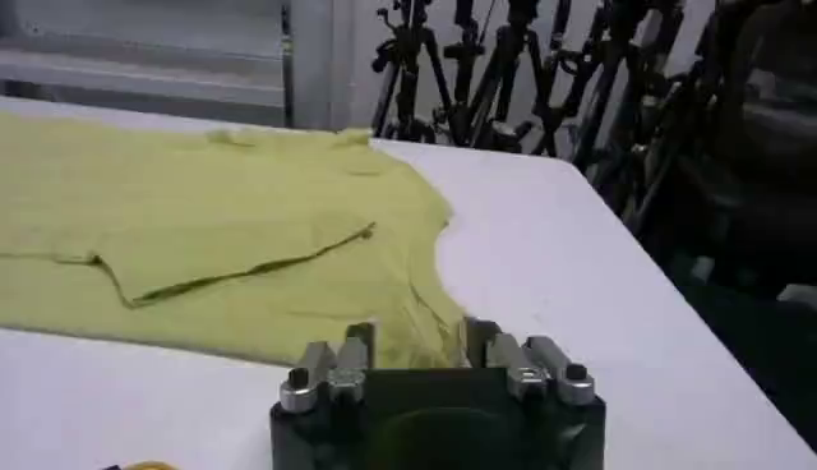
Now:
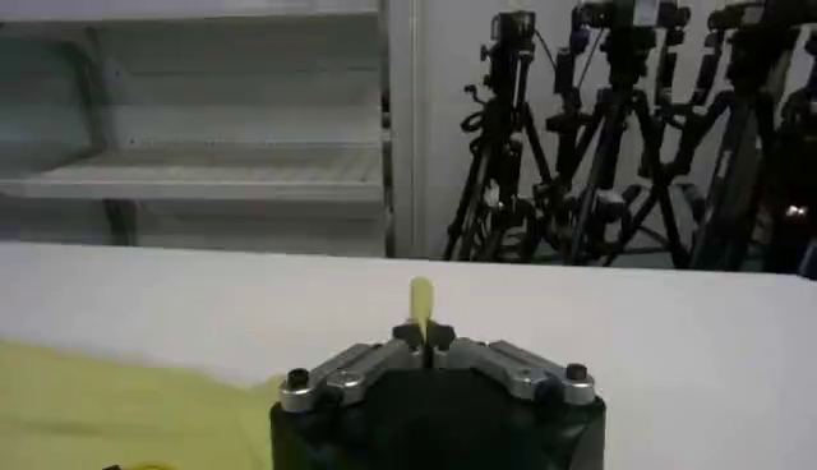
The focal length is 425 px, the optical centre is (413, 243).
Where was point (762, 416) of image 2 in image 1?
[461, 213]
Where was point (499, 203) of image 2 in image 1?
[397, 121]
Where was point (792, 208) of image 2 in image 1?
[635, 146]
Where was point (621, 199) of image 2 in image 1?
[513, 133]
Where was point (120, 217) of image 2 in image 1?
hidden
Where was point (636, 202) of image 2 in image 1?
[528, 138]
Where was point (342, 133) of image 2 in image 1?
[264, 46]
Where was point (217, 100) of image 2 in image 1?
out of view
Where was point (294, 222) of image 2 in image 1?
hidden
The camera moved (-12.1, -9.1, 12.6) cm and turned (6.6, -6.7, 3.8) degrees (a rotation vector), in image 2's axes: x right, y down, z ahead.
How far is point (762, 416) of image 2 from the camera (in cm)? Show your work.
Same point in image 1: (461, 213)
Lens distortion: small
With the camera's turn undone = (461, 213) rotated by (-6.6, 6.7, -3.8) degrees = (512, 257)
Parallax in x = 512 - 762 = -250 px
Pixels from centre = 512 - 413 = 99 px
Depth = (focal length * move right - pixels from centre * move ahead) / parallax = (425 * (-12.1) - 99 * 12.6) / (-250) = (-5142.5 - 1247.4) / (-250) = -6389.9 / (-250) = 25.6 cm
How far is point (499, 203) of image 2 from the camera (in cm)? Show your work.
Same point in image 1: (397, 121)
Lens distortion: small
With the camera's turn undone = (397, 121) rotated by (-6.6, 6.7, -3.8) degrees = (440, 172)
Parallax in x = 440 - 499 = -59 px
Pixels from centre = 440 - 413 = 27 px
Depth = (focal length * move right - pixels from centre * move ahead) / parallax = (425 * (-12.1) - 27 * 12.6) / (-59) = (-5142.5 - 340.2) / (-59) = -5482.7 / (-59) = 92.9 cm
